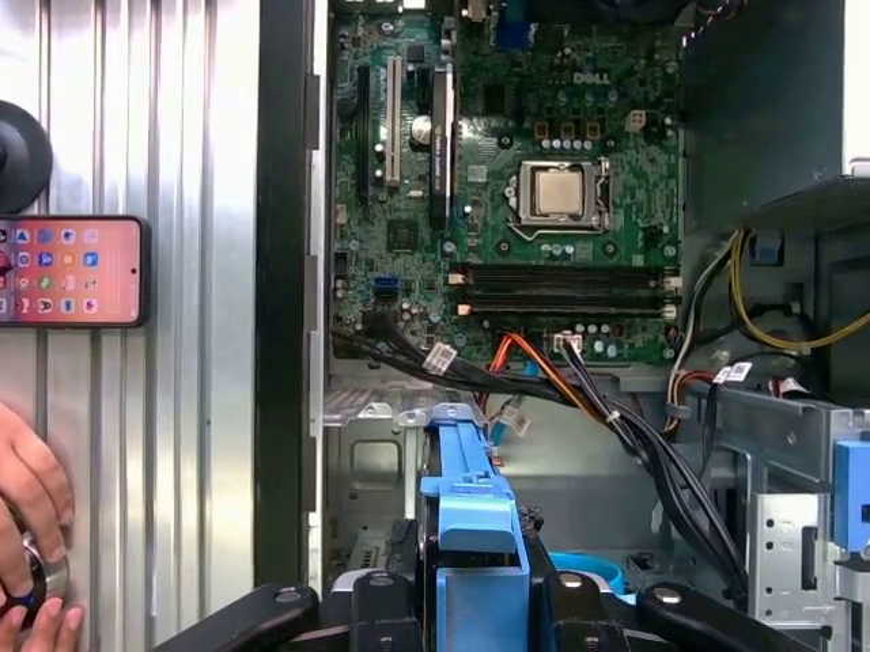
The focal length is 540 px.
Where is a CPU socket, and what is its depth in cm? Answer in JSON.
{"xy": [553, 196], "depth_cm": 37.4}
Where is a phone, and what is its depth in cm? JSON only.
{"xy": [74, 270], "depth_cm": 37.5}
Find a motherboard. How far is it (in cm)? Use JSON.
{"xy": [506, 193], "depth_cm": 37.5}
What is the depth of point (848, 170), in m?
0.239
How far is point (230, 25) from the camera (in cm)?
38.9
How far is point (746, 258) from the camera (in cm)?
39.1
